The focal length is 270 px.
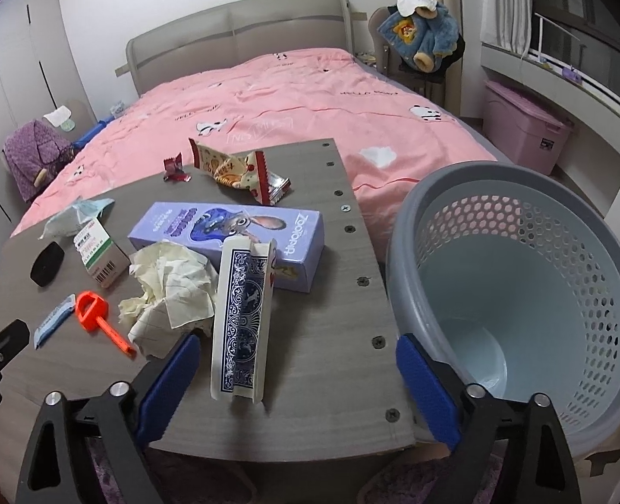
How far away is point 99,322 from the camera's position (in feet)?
0.497

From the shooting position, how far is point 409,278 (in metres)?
0.141

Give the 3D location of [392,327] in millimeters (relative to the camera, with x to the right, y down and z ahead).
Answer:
(48, 43, 143)

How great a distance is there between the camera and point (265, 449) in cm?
10.5

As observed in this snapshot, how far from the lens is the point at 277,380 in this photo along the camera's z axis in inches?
5.12

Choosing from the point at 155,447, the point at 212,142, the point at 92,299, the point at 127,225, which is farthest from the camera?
the point at 212,142

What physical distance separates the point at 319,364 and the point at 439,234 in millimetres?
181

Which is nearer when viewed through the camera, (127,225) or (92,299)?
(92,299)

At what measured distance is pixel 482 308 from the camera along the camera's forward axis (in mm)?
323

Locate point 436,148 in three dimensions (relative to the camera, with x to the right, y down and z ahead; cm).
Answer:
(23.8, -19.5, 43.0)

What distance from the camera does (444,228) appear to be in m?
0.242

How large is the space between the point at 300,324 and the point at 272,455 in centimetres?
7.7

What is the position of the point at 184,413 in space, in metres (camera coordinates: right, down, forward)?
(-0.071, 0.091, 0.117)

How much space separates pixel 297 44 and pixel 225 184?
6.828 feet

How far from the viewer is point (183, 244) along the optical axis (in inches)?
6.36

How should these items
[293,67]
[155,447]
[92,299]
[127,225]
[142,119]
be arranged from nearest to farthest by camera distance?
[155,447] → [92,299] → [127,225] → [142,119] → [293,67]

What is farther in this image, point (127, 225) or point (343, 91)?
point (343, 91)

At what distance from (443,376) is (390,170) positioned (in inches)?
15.01

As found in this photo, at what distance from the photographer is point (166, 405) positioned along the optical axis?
0.067 metres

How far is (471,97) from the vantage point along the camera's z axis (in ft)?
5.149

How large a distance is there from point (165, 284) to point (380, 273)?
0.134 meters

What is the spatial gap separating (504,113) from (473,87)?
45.4 cm
